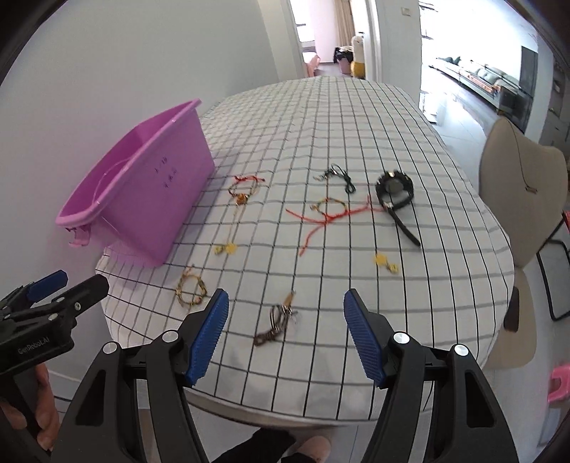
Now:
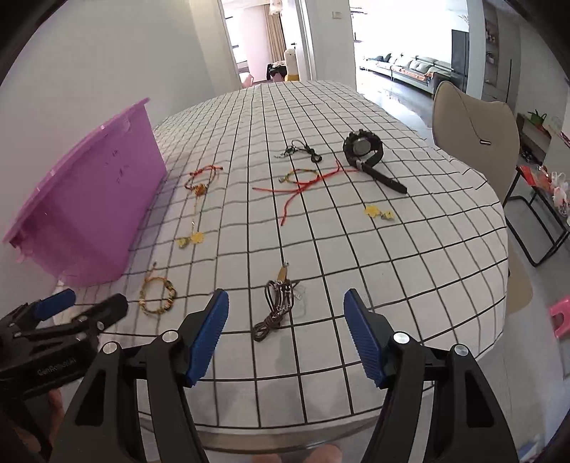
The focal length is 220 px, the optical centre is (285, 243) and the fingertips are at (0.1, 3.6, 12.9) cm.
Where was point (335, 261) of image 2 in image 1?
[332, 300]
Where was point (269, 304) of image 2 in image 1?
[271, 322]
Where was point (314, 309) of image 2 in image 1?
[303, 335]
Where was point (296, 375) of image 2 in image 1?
[278, 377]
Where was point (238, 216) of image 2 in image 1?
[267, 237]
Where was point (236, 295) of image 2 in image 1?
[249, 307]
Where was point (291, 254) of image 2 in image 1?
[300, 285]
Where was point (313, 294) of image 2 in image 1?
[306, 323]
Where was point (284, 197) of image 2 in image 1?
[310, 226]
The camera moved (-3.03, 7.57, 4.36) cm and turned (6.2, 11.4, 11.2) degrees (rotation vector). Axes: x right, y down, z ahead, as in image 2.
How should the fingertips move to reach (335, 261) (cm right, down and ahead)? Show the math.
Same point in image 1: (332, 300)
Lens distortion: small
With the camera's turn undone = (332, 300) rotated by (-6.2, -11.4, -11.2) degrees = (301, 318)
Shift in y = 318 − 261 = 57 px
Pixels from centre = 318 − 243 = 75 px
Depth = (focal length × move down − pixels from centre × move ahead) / shift = (220 × 7.57 − 75 × 4.36) / 57 = (1665.4 − 327) / 57 = 1338.4 / 57 = 23.5 cm
Right of the camera = (x − centre x) × depth / focal length = (335 − 285) × 23.5 / 220 = 5.3 cm
Down from the camera = (y − centre y) × depth / focal length = (261 − 243) × 23.5 / 220 = 1.9 cm
Offset = (right, down, depth) − fingertips = (5.3, 1.9, 23.5) − (0.1, 3.6, 12.9) = (5.2, -1.7, 10.6) cm
If I closed now, would that point be between the fingertips? no
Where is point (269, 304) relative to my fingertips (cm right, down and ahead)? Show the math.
Same point in image 1: (271, 322)
Lens distortion: too large to triangulate
Estimated depth ≈ 20.0 cm
Right of the camera ≈ -1.5 cm
Down from the camera ≈ 5.8 cm
Offset = (right, down, depth) − fingertips = (-1.5, 5.8, 20.0) − (0.1, 3.6, 12.9) = (-1.6, 2.2, 7.1) cm
If I closed now, would that point be between the fingertips? no
